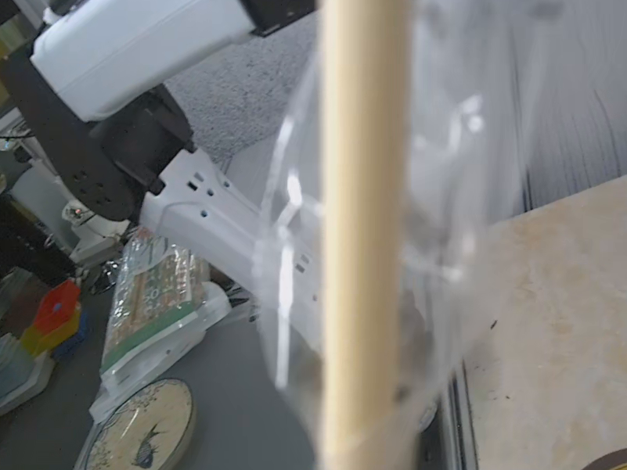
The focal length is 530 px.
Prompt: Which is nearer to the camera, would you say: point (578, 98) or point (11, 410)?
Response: point (578, 98)

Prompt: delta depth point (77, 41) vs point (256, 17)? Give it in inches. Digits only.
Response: 2.6

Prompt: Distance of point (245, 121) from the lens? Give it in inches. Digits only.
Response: 27.7

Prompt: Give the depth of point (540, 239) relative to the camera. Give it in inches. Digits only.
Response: 24.4

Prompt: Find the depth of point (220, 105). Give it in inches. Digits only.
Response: 27.4

